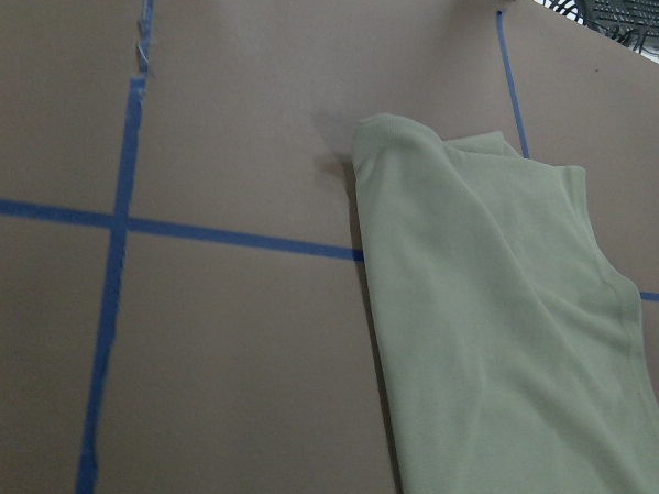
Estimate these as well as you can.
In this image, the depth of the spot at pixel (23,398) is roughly 26.2 centimetres.
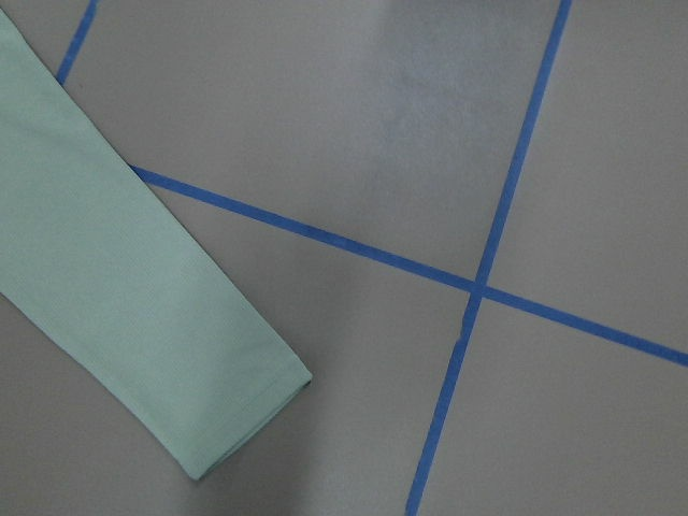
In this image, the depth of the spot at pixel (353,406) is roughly 39.5 centimetres.
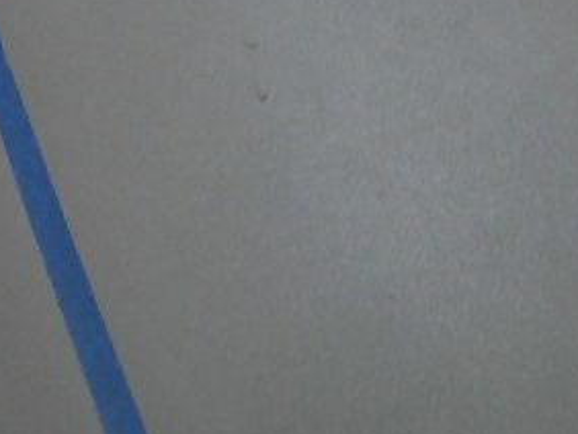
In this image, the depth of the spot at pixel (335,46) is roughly 30.4 centimetres.
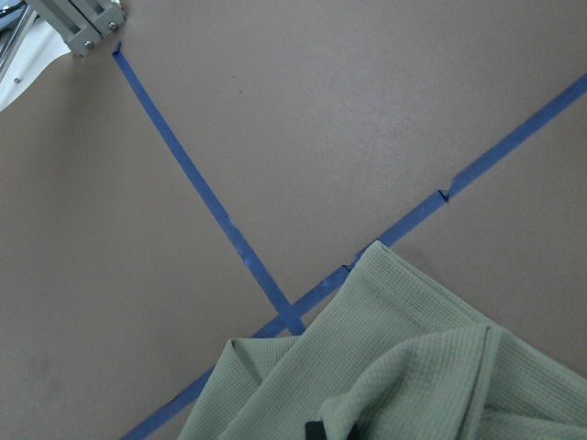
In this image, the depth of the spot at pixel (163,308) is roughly 30.5 centimetres.
